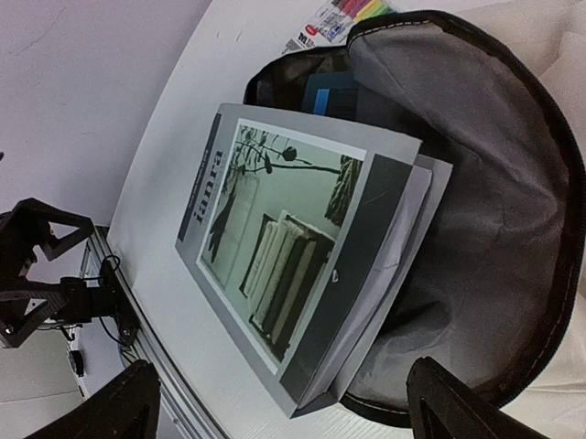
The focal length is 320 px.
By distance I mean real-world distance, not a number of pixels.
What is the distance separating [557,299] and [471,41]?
129 millimetres

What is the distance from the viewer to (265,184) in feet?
0.670

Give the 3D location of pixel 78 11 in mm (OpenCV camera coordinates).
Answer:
(-355, -357, 373)

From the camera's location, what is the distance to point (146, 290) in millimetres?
538

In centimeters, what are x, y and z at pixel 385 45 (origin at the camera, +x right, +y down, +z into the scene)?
(5.9, -10.4, 16.1)

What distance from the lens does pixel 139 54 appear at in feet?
1.640

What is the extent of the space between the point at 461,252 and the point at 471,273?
0.47 inches

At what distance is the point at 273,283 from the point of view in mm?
182

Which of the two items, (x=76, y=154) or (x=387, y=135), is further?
(x=76, y=154)

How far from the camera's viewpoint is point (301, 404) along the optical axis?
15.0cm

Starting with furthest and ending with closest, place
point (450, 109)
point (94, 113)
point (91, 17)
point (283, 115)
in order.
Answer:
point (94, 113), point (91, 17), point (283, 115), point (450, 109)

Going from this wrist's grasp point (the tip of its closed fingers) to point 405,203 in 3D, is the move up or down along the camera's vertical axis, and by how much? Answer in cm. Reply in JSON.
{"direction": "up", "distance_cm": 5.8}

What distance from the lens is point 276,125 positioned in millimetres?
201

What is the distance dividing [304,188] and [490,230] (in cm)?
10.2

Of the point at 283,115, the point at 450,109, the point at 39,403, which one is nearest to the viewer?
the point at 450,109

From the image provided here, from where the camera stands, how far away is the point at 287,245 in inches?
6.97

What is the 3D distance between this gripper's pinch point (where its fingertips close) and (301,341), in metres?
0.063

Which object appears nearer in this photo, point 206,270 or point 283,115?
point 283,115

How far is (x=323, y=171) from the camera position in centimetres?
16.3

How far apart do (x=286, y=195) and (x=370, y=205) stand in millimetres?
62

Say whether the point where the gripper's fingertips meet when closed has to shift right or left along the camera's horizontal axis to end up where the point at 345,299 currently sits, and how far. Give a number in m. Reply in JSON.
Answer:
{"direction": "right", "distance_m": 0.025}

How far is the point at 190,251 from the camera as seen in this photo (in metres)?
0.281

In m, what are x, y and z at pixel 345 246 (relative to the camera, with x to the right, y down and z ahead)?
(0.027, 0.012, 0.145)

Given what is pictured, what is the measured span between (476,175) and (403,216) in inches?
2.16

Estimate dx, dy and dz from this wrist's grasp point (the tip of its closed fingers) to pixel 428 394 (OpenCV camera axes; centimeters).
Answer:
(4.0, 0.0, -1.6)

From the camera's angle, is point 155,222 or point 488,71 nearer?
point 488,71

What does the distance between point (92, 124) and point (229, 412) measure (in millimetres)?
566
